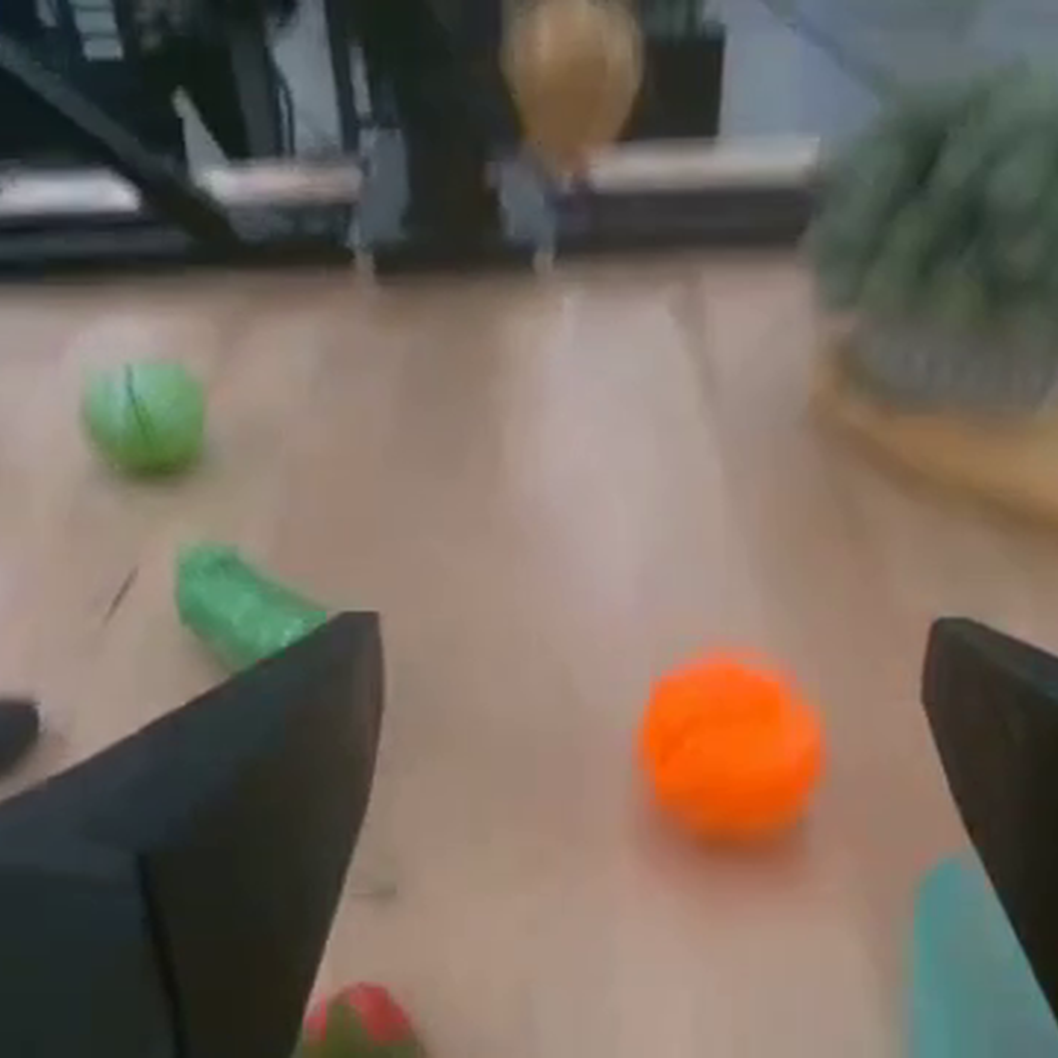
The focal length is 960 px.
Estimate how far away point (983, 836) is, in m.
0.095
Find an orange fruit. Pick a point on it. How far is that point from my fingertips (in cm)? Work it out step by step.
Where the fingertips would meet: at (650, 683), depth ≈ 10.9 cm
Orange fruit: at (730, 745), depth ≈ 25.8 cm
Ahead = object depth - fingertip depth = 25.8 - 10.9 = 14.9 cm
Right of the fingertips ≈ 3.6 cm
Down from the fingertips ≈ 4.2 cm
Distance = √(ahead² + right² + down²) = √(14.9² + 3.6² + 4.2²) = 15.9 cm
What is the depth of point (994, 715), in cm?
9.2
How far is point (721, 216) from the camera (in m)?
0.590
